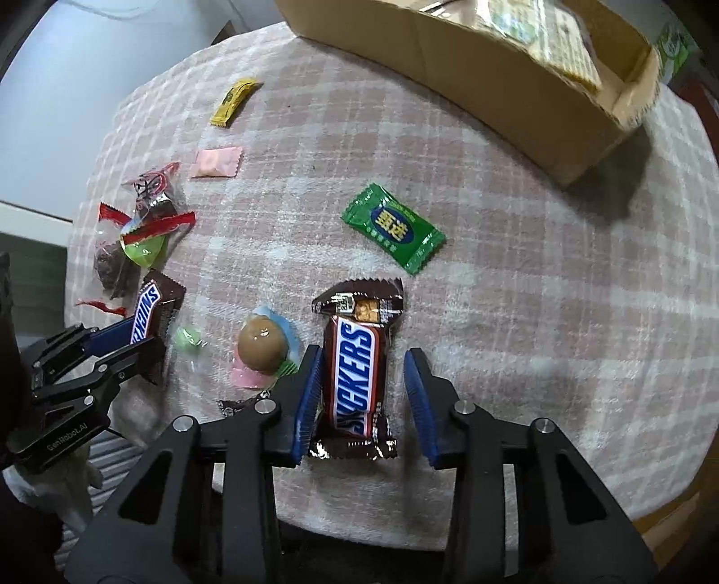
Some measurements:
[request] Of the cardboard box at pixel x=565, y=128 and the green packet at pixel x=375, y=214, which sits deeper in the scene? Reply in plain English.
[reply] From the camera's viewpoint, the farther of the cardboard box at pixel x=565, y=128 and the green packet at pixel x=375, y=214 is the green packet.
